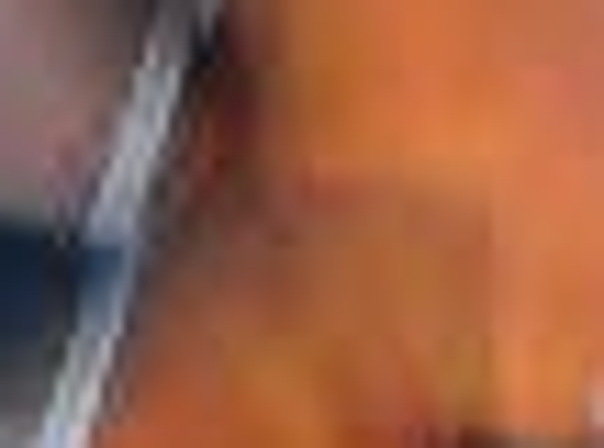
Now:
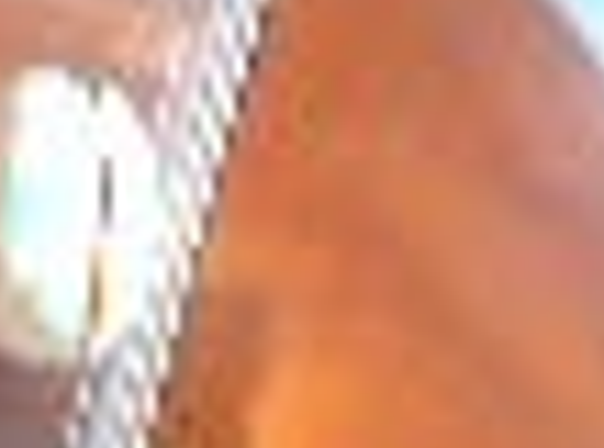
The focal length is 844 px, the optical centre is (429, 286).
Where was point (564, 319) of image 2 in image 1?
out of view
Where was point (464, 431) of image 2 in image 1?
out of view
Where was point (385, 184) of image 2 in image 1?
out of view
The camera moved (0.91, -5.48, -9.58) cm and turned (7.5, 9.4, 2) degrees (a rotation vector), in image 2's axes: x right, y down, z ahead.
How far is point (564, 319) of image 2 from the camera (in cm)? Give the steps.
In image 1: out of view, so can't triangulate
Estimated depth ≈ 43.0 cm
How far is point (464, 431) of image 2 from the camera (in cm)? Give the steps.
In image 1: out of view, so can't triangulate
Estimated depth ≈ 40.6 cm
